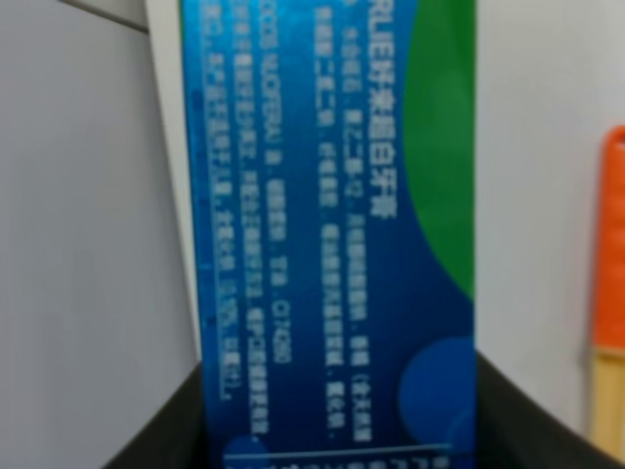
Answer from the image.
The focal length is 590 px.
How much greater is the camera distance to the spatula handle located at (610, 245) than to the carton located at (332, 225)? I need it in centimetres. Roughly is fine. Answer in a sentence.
In this image, the spatula handle located at (610, 245) is behind the carton located at (332, 225) by roughly 13 centimeters.
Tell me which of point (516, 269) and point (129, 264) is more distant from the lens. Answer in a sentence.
Of point (516, 269) and point (129, 264), the camera is farther from point (129, 264).
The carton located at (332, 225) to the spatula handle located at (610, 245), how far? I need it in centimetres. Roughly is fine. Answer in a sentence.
As the crow flies, the carton located at (332, 225) to the spatula handle located at (610, 245) is 17 centimeters.
